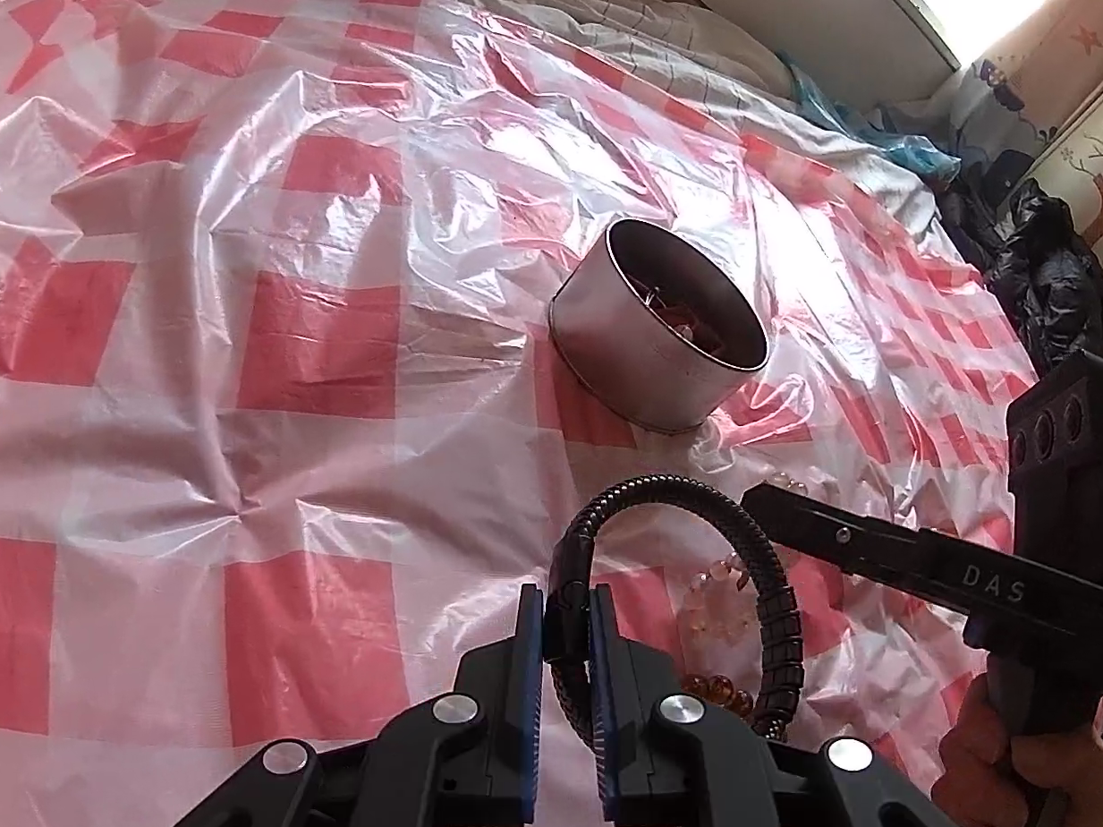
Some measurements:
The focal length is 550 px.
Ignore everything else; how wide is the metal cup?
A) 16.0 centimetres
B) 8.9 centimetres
B) 8.9 centimetres
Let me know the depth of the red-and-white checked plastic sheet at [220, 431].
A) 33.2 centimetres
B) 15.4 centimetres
B) 15.4 centimetres
